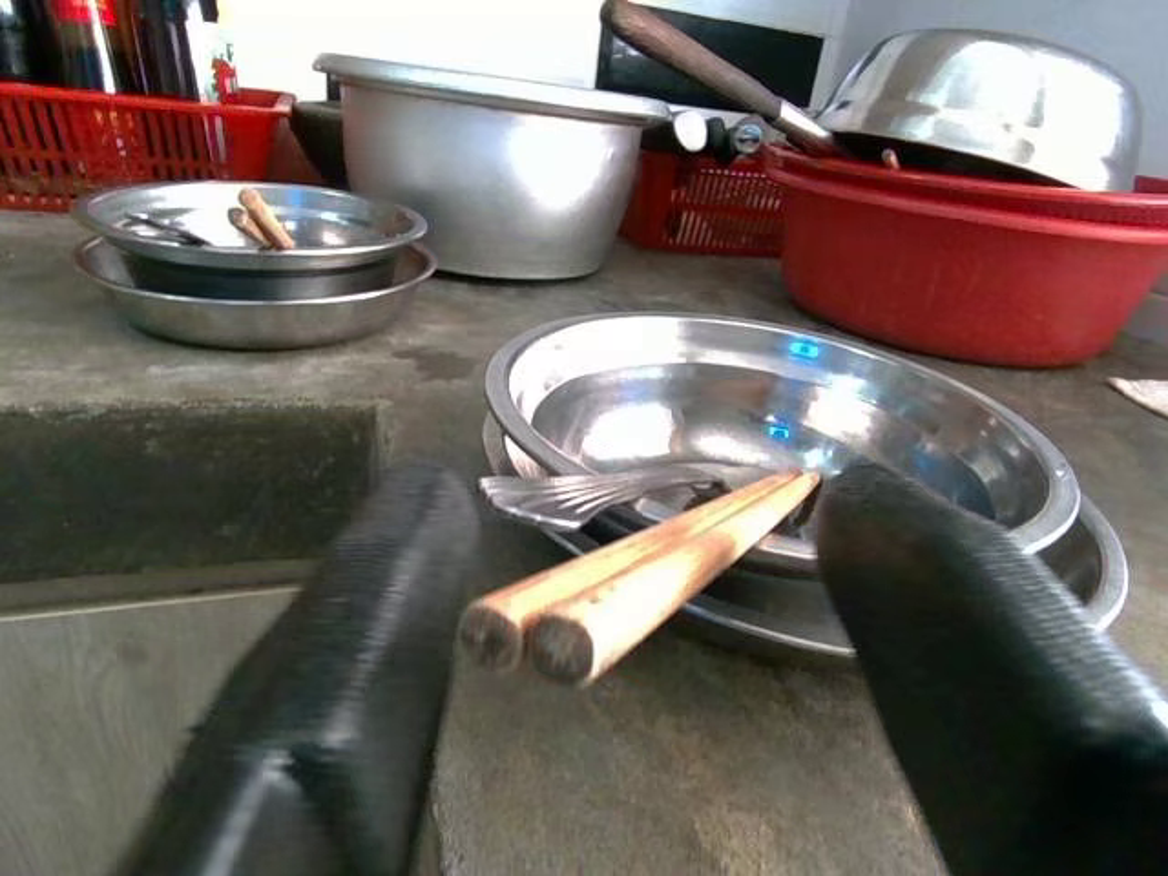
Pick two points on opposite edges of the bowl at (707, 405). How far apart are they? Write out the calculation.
True size ≈ 15.6 cm
Endpoints: (489, 370), (1068, 465)
Apparent size = sqrt((1068 - 489)^2 + (465 - 370)^2) = 587 px
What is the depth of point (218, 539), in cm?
30.5
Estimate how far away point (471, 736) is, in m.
0.157
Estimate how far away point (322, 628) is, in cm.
6.2
